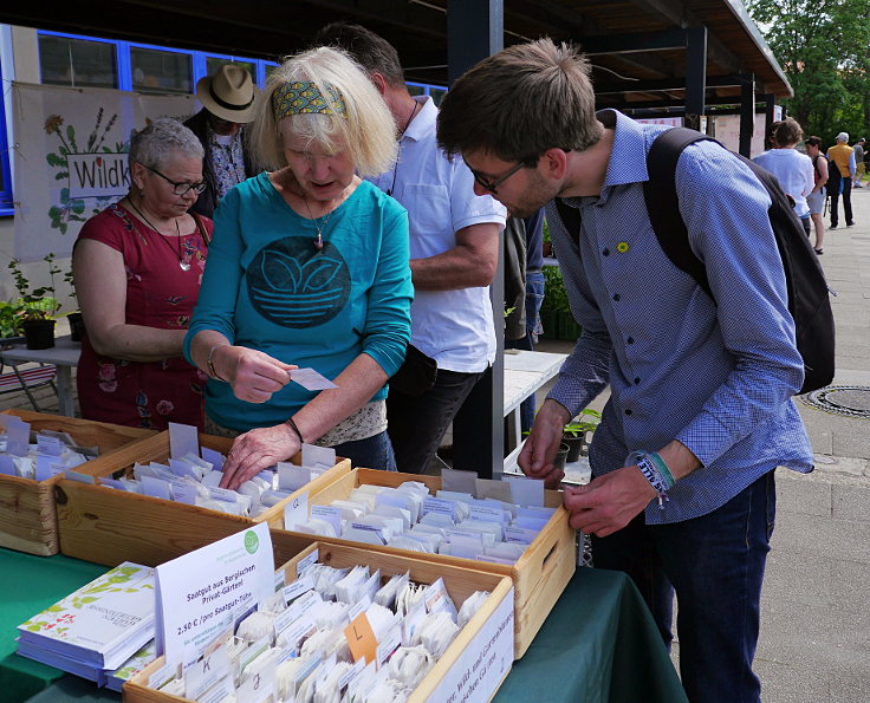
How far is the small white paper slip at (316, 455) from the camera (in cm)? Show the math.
Opposite edges: (301, 454), (336, 458)
Actual size ≈ 7.7 cm
Size in the image = √((336 − 301)² + (458 − 454)²) = 35 px
Focal length ≈ 830 px
Depth = focal length × actual size ÷ size in the image = 830 × 7.7 ÷ 35 = 182.6 cm
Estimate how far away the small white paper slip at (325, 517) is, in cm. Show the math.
Opposite edges: (311, 507), (342, 532)
Actual size ≈ 7.3 cm
Size in the image = √((342 − 311)² + (532 − 507)²) = 40 px
Depth = focal length × actual size ÷ size in the image = 830 × 7.3 ÷ 40 = 151.5 cm
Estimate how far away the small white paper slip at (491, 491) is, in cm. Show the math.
Opposite edges: (475, 487), (511, 492)
Actual size ≈ 7.1 cm
Size in the image = √((511 − 475)² + (492 − 487)²) = 36 px
Depth = focal length × actual size ÷ size in the image = 830 × 7.1 ÷ 36 = 163.7 cm
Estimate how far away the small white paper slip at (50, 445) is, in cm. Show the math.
Opposite edges: (37, 445), (63, 445)
Actual size ≈ 6.1 cm
Size in the image = 63 − 37 = 26 px
Depth = focal length × actual size ÷ size in the image = 830 × 6.1 ÷ 26 = 194.7 cm
